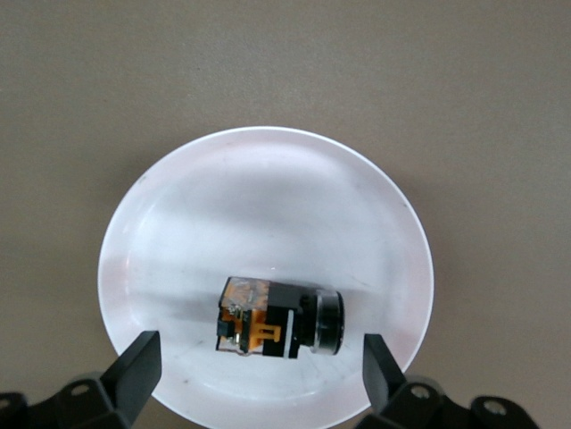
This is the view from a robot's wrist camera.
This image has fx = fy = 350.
Starting from the current fingertip position, how should the arm move in the gripper frame to reach the orange switch near (277,323), in centimeters? right: 0.5, up: 0.4, forward: 1.3
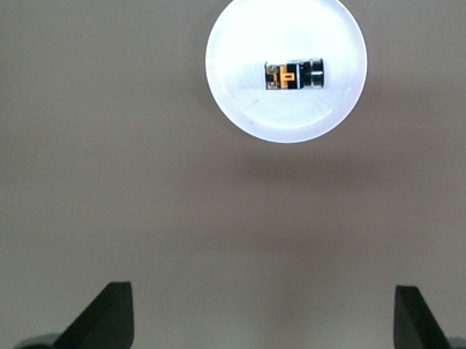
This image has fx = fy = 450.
Starting from the current fingertip position, how should the arm move in the gripper frame to reach the pink plate near (285,62), in centimeters? right: 0.1, up: 10.1, forward: 36.9
